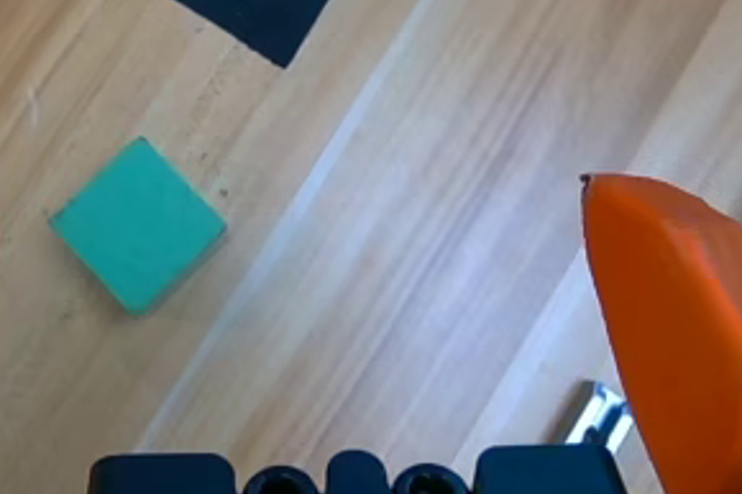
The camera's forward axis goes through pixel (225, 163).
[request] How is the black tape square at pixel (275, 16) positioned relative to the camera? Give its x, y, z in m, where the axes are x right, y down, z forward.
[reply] 0.018, -0.053, 0.360
